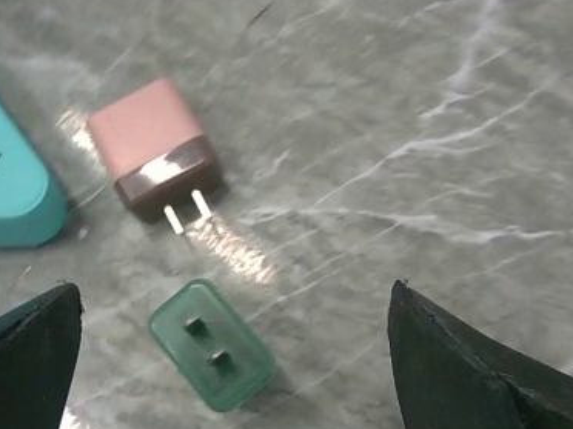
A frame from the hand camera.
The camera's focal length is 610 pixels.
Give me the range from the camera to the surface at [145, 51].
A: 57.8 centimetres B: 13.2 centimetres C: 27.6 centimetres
C
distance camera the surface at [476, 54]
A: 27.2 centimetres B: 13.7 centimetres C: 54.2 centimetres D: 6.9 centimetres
A
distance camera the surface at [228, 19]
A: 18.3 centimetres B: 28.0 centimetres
B
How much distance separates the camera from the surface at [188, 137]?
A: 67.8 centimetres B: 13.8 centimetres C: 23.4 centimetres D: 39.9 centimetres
C
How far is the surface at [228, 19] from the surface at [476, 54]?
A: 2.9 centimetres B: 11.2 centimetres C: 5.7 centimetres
B
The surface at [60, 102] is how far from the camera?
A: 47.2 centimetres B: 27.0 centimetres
B
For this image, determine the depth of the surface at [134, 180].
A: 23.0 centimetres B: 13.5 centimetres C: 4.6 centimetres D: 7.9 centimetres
A
